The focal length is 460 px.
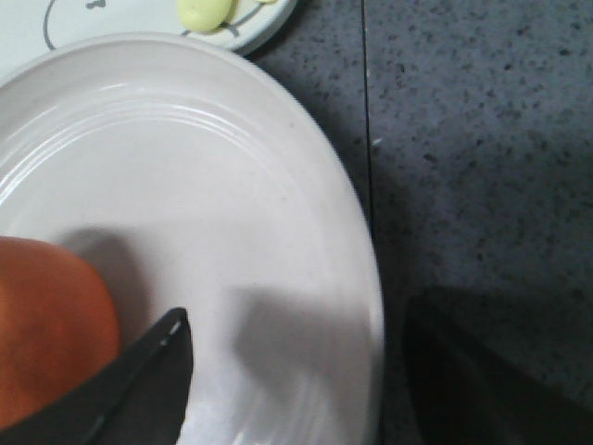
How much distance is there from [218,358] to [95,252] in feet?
0.213

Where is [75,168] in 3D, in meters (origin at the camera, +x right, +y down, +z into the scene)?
(-0.086, -0.017, 0.181)

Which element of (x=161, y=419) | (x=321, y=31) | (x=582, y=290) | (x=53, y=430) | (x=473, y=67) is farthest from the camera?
(x=321, y=31)

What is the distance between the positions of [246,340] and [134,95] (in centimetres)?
10.0

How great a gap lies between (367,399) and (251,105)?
0.091 m

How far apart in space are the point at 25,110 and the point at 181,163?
7.0 centimetres

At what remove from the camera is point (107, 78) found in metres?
0.172

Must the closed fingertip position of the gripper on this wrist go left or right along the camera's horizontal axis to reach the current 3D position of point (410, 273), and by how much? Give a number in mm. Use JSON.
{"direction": "right", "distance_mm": 32}

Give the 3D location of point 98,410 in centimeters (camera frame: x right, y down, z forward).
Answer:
(-3.0, 3.1, 7.1)

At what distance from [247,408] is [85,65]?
5.27 inches

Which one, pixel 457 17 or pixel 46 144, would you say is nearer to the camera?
pixel 457 17

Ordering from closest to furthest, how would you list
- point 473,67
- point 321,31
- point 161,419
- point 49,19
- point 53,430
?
point 53,430, point 161,419, point 473,67, point 321,31, point 49,19

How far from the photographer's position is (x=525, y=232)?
0.424 ft

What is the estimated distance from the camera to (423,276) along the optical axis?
0.134m

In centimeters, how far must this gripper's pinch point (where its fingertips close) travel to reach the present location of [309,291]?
2.0

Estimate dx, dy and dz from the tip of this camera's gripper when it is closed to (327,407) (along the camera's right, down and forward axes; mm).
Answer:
(6, 19, 3)

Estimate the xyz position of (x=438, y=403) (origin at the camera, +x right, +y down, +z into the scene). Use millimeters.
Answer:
(29, 39, 93)

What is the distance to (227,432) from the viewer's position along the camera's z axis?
136mm

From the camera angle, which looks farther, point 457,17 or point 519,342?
point 457,17

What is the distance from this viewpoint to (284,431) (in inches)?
5.03

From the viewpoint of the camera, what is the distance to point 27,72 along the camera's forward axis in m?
0.173

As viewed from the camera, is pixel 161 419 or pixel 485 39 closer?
pixel 161 419

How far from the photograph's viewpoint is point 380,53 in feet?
0.519

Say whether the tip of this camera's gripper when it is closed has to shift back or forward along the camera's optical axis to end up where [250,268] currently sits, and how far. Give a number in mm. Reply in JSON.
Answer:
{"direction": "forward", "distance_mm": 31}

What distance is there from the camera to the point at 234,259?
5.93 inches

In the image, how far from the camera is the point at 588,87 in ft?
0.440

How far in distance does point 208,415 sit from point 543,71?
146 mm
